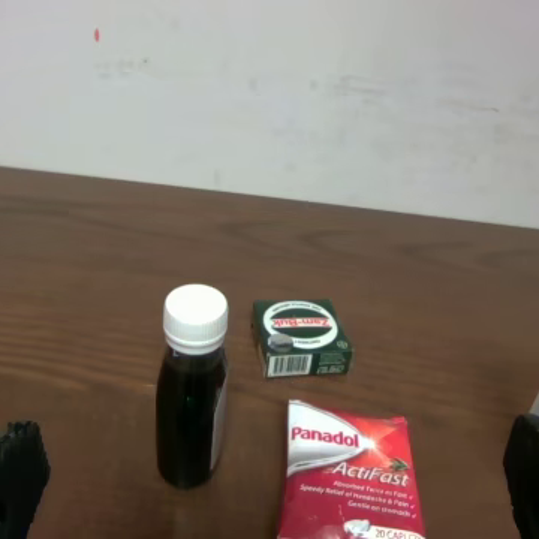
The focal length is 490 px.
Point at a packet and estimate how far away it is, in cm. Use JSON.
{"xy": [352, 500], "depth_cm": 23.4}
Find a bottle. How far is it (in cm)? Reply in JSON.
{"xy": [192, 381], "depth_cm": 22.9}
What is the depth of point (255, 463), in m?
0.28
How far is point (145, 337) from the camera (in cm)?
37.0
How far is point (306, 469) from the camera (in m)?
0.25
